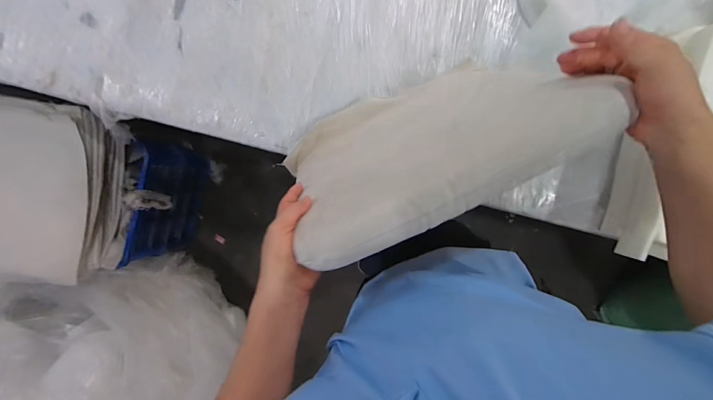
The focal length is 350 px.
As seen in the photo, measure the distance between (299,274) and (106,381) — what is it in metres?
1.22

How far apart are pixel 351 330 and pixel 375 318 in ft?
0.11

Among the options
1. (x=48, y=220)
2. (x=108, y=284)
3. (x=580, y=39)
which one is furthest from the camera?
(x=108, y=284)

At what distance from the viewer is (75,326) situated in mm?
1252

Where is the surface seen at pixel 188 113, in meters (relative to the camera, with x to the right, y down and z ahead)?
(-0.395, -0.205, 0.812)

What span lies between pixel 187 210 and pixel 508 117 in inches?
52.79

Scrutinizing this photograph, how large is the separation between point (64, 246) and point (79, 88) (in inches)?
18.30

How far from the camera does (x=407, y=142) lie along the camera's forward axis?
47.3 cm

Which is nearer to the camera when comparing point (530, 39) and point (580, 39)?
point (580, 39)

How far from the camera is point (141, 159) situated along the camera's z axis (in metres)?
1.12

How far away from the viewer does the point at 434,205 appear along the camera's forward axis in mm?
365

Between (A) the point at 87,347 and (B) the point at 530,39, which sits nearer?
(B) the point at 530,39

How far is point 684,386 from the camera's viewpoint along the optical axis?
0.20 meters

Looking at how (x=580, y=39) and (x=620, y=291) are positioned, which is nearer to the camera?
(x=580, y=39)

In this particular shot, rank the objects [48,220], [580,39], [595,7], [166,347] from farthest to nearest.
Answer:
1. [166,347]
2. [48,220]
3. [595,7]
4. [580,39]

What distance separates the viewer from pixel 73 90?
834mm

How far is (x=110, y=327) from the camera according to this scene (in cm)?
122.0

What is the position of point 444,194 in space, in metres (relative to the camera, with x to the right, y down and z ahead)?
(0.093, -0.006, 0.362)

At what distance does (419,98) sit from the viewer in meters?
0.65

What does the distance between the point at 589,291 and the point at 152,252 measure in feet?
5.33

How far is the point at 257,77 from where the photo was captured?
2.589ft

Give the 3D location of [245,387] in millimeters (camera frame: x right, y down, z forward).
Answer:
(-126, 214, 394)

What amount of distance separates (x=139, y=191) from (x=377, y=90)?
0.81m
